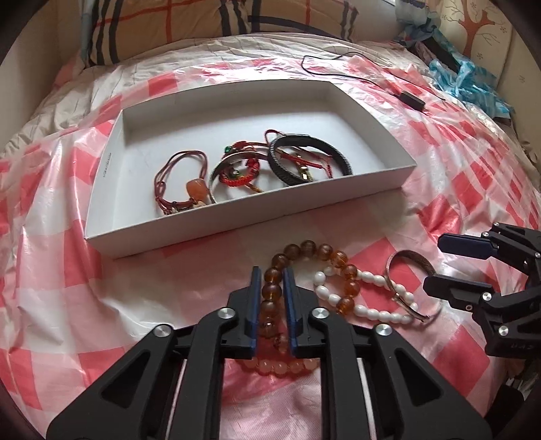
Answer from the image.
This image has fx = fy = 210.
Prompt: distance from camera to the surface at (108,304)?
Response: approx. 10 centimetres

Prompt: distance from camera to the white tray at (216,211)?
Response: approx. 12 centimetres

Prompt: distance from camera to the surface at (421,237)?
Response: approx. 16 centimetres

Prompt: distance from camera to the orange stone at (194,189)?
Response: approx. 15 centimetres

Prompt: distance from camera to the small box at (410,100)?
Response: approx. 35 centimetres

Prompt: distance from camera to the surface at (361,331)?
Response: approx. 7 centimetres

